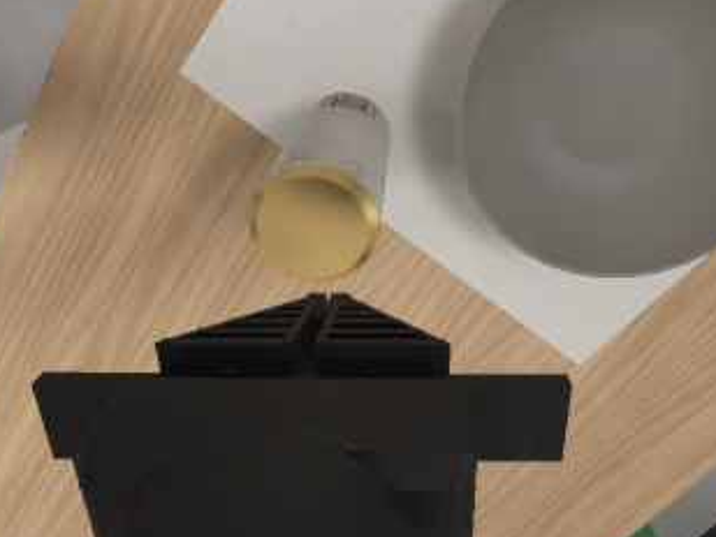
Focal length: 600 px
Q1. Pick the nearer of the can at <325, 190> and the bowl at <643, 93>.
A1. the can

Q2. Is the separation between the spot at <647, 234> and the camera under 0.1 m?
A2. no

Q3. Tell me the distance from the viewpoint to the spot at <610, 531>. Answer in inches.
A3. 20.0 in

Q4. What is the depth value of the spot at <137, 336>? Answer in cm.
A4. 44.7 cm

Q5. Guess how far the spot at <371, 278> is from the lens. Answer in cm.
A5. 40.8 cm

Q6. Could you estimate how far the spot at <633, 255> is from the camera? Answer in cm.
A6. 33.9 cm

